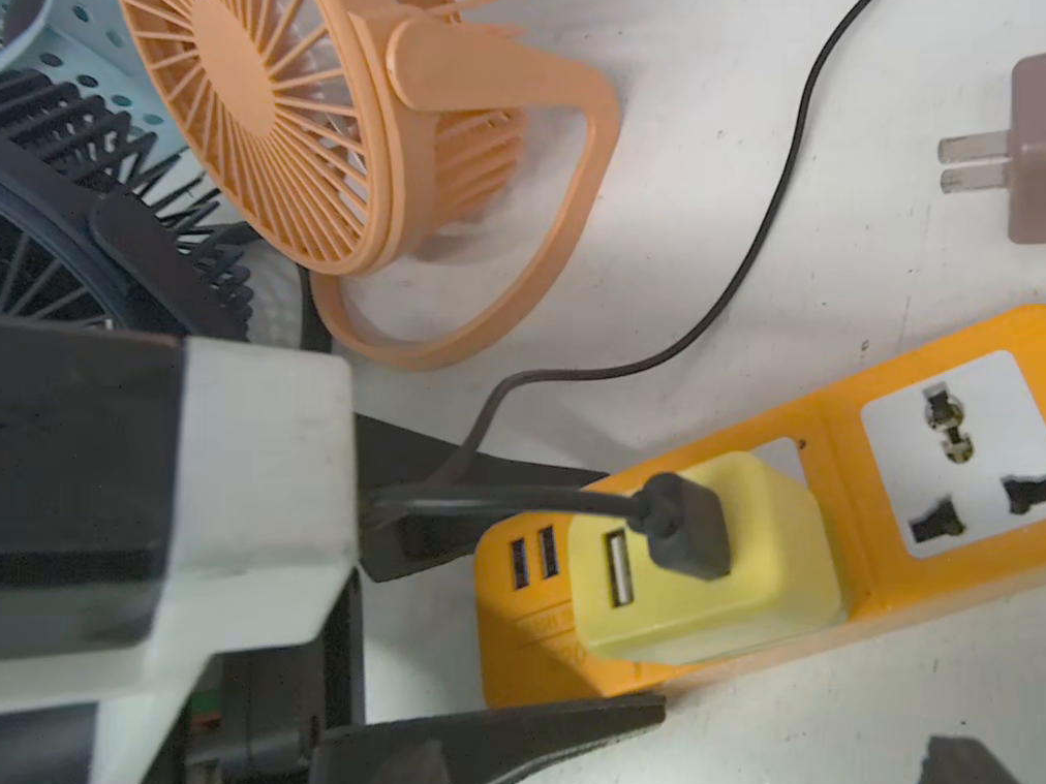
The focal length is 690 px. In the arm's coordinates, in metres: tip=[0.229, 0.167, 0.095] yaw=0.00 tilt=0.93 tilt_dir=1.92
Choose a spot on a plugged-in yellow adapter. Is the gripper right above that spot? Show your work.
Plugged-in yellow adapter: pixel (726, 593)
Going straight down, the gripper lands at: (799, 726)
Gap right in the image ≈ 0.004 m
Gap up in the image ≈ 0.023 m
Image right, in the arm's axes = (cos(yaw), sin(yaw)) = (cos(0.00), sin(0.00)) = (1.000, 0.000)
Image up, in the arm's axes = (-sin(yaw), cos(yaw)) = (0.000, 1.000)
Move = gap right × image right + gap up × image up = 0.004 × (1.000, 0.000) + 0.023 × (0.000, 1.000) = (0.004, 0.023) m
Target = tip + move = (0.229, 0.167) + (0.004, 0.023) = (0.233, 0.190) m
Length of the move = √(0.004² + 0.023²) = 0.023 m
Lined up (within 0.02 m)? 0.023 ≥ 0.02, so no
